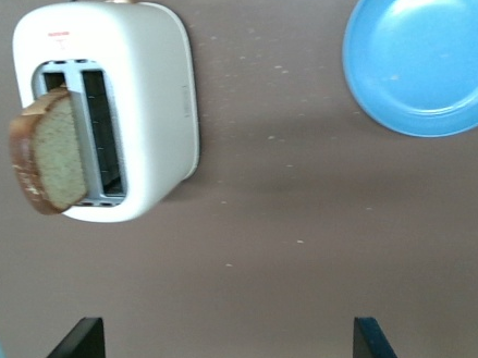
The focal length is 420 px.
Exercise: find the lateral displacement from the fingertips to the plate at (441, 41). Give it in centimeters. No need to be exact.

Right 22 centimeters

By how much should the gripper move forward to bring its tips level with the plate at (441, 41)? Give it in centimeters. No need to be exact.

33 centimeters

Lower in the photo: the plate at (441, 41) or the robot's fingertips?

The robot's fingertips

